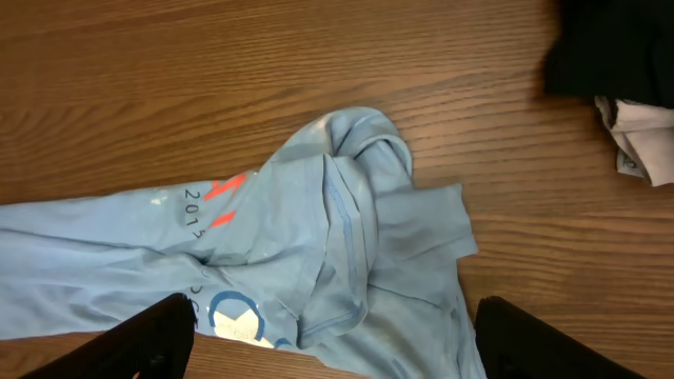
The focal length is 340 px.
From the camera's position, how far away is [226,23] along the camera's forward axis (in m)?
0.34

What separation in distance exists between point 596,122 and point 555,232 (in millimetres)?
92

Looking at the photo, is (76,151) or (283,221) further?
(76,151)

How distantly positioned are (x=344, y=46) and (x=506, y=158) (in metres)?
0.17

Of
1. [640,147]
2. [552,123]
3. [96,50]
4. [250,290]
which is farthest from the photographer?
[96,50]

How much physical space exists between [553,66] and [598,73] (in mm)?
29

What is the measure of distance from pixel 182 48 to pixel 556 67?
0.34m

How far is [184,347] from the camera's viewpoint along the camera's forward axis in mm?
91

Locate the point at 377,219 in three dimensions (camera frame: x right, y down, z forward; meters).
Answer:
(0.037, 0.027, 0.291)

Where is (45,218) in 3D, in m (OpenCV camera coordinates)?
(-0.319, 0.034, 0.374)

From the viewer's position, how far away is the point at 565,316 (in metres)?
0.27

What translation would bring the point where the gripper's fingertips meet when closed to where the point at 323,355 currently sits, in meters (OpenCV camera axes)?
(-0.009, 0.115, 0.211)

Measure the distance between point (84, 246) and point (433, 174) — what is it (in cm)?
36.9

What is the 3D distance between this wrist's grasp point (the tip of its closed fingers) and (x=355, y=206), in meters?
0.19

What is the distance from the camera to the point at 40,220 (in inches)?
14.80

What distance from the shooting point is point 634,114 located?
217 mm

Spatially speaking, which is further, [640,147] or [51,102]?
[51,102]

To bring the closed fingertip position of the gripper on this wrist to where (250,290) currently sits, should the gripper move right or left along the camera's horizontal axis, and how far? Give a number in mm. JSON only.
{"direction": "left", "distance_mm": 78}

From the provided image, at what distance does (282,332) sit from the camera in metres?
0.31

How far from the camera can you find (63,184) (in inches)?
15.15

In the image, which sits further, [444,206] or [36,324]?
[36,324]

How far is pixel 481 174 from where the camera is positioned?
0.943ft

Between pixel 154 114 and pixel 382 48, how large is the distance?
243mm

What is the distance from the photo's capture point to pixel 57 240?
0.38 meters

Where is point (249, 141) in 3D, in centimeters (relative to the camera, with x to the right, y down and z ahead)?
(-8.3, -4.5, 33.4)

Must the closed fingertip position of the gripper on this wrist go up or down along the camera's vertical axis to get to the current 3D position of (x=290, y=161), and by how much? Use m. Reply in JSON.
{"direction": "up", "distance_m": 0.058}

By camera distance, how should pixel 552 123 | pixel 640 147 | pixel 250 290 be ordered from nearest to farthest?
pixel 640 147
pixel 552 123
pixel 250 290
